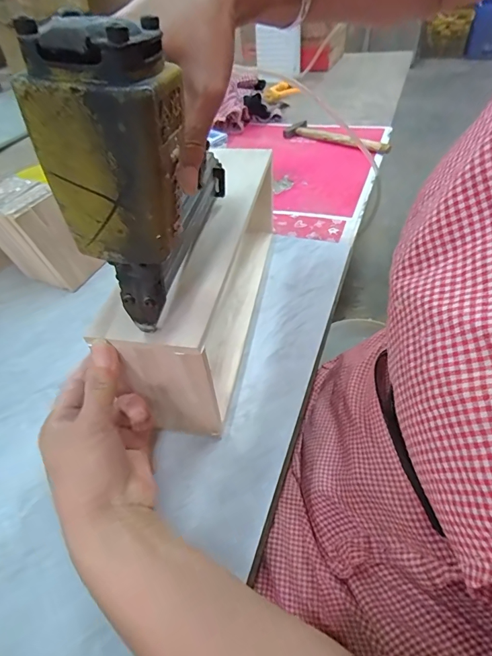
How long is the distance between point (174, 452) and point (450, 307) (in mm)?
262

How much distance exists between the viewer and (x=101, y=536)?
227 millimetres

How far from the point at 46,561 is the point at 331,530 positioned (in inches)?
8.78

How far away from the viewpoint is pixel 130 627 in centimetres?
20.4

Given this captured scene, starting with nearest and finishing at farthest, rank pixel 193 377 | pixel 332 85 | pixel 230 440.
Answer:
pixel 193 377 < pixel 230 440 < pixel 332 85

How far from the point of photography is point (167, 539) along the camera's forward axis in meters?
0.24

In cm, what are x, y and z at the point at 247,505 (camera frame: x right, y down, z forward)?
(0.1, 14.2, 30.5)

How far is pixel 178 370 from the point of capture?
0.28 meters

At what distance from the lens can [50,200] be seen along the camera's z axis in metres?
0.49

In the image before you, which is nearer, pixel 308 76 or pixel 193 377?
pixel 193 377

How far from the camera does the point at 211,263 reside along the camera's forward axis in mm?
325

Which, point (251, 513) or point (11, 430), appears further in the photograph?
point (11, 430)

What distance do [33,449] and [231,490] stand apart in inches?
7.61

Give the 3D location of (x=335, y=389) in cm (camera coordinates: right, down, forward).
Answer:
(9.4, 6.5, 40.2)

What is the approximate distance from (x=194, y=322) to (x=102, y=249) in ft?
0.30

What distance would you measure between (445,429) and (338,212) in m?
0.52

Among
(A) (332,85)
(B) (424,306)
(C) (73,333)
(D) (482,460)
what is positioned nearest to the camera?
(D) (482,460)

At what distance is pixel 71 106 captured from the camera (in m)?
0.15

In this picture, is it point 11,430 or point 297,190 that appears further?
point 297,190

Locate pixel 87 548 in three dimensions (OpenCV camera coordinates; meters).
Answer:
(-0.092, 0.128, 0.222)

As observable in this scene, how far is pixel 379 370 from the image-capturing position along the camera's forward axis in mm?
347

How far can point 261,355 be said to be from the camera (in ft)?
1.35

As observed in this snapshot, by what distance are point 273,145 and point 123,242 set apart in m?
0.75
